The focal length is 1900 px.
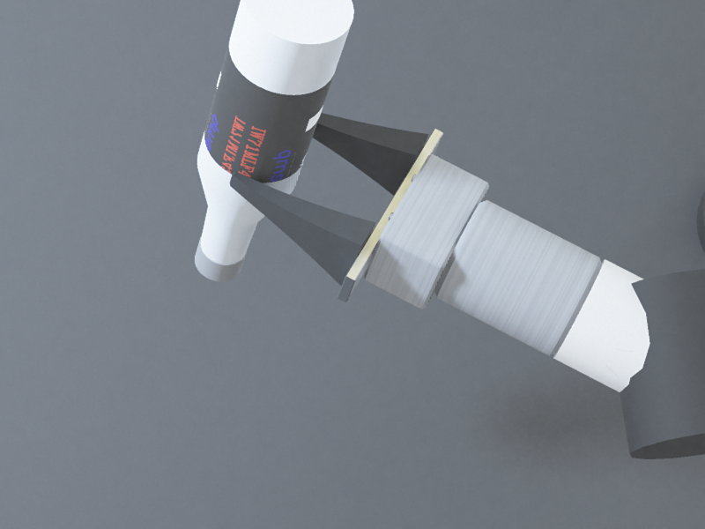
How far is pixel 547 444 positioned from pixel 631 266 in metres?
0.150

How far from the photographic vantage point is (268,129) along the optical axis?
1.046 metres

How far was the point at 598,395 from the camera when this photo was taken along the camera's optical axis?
1.402 m

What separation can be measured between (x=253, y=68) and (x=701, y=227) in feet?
1.681

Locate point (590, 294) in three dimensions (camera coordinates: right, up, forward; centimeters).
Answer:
(13.2, -1.6, 105.3)

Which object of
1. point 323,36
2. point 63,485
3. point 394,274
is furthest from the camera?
point 63,485

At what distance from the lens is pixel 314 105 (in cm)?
104.3

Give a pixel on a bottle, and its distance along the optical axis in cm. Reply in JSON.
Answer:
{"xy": [264, 115], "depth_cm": 103.8}

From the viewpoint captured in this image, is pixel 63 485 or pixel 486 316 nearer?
pixel 486 316

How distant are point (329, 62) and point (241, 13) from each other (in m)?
0.053

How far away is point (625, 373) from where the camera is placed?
1057 millimetres

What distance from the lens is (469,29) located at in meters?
1.476

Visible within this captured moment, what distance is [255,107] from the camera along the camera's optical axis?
1035mm

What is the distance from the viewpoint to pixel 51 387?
1404 mm

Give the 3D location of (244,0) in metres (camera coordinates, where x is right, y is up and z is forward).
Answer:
(-0.057, 0.139, 1.003)

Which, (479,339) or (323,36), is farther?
(479,339)

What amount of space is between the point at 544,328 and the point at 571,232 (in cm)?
38.3

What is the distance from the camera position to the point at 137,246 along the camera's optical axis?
1431 mm
